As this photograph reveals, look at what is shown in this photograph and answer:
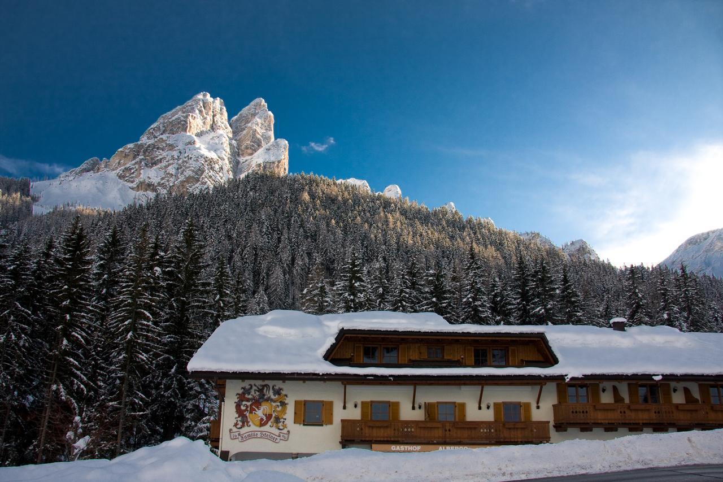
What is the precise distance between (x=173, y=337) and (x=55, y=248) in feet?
43.0

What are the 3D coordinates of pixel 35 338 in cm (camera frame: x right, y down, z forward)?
(-2330, 694, 3528)

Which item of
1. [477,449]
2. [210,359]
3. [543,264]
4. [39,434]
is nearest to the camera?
[477,449]

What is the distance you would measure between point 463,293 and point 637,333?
24.9 meters

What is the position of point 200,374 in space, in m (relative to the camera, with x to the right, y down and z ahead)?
(-7.51, 6.26, 23.09)

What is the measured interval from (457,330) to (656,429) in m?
10.9

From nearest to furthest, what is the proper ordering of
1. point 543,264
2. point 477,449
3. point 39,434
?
point 477,449
point 39,434
point 543,264

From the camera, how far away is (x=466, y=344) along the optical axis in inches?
1068

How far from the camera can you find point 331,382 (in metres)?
24.7

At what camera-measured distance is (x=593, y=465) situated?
51.1 feet

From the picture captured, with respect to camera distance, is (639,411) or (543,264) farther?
(543,264)

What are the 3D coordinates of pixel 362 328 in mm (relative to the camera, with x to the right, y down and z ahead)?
(44, 4589, 25891)

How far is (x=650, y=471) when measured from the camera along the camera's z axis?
1505 centimetres

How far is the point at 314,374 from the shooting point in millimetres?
23641

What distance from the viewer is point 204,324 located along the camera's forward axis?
143ft

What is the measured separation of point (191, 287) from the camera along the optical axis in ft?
130

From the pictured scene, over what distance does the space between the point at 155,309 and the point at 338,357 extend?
55.4 ft

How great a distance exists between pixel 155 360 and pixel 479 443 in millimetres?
23302

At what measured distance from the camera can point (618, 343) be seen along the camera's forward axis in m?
27.8

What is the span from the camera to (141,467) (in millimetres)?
9570

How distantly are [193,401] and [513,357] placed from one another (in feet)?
73.5

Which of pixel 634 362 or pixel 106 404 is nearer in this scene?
pixel 634 362

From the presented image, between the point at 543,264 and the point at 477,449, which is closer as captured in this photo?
the point at 477,449
